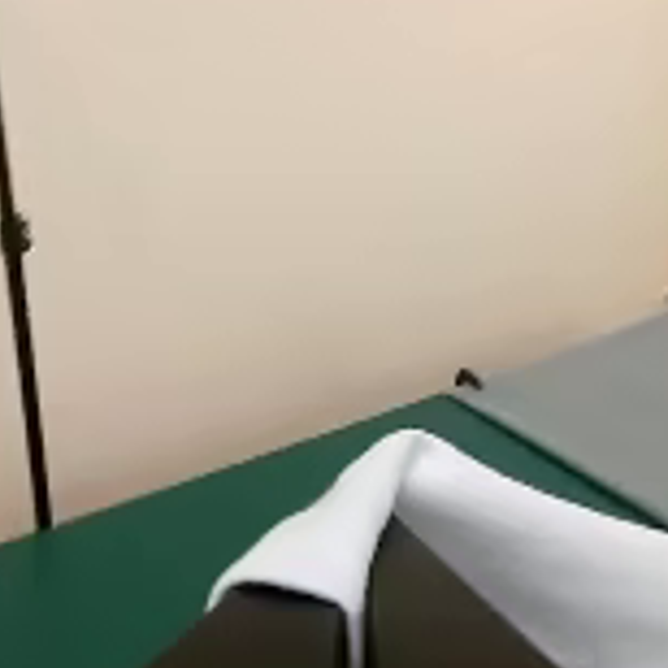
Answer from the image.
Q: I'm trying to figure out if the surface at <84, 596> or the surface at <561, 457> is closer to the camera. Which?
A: The surface at <84, 596> is nearer the lens.
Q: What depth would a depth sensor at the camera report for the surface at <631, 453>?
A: That's 1.4m.
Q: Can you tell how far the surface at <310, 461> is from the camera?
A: The surface at <310, 461> sits about 1.3m away.
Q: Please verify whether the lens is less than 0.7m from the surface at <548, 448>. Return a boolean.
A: false
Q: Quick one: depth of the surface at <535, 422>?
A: Estimated at 1.5m.
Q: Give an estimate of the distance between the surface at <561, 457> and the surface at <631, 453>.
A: They're about 0.1m apart.
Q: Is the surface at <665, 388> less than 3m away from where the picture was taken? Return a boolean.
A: true
